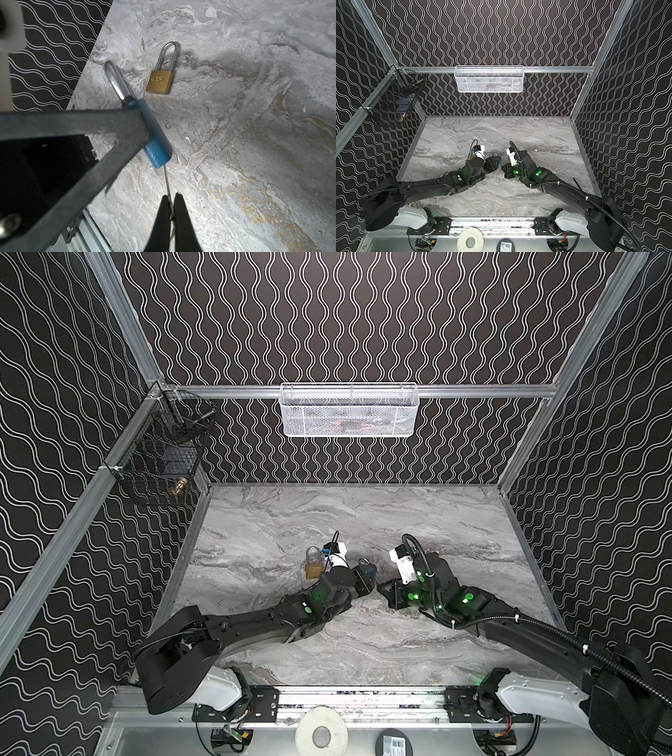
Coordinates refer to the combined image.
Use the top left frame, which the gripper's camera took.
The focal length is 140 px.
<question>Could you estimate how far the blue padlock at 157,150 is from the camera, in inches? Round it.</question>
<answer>Roughly 3in.</answer>
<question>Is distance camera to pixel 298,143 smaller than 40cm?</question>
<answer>Yes.</answer>
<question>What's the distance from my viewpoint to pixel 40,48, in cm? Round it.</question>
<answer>Roughly 49cm.</answer>
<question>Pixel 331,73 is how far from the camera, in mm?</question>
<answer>Roughly 162mm.</answer>
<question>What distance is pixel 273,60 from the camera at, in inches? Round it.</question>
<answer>Roughly 8in.</answer>
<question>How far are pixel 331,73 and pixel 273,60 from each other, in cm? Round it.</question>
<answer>Roughly 6cm.</answer>
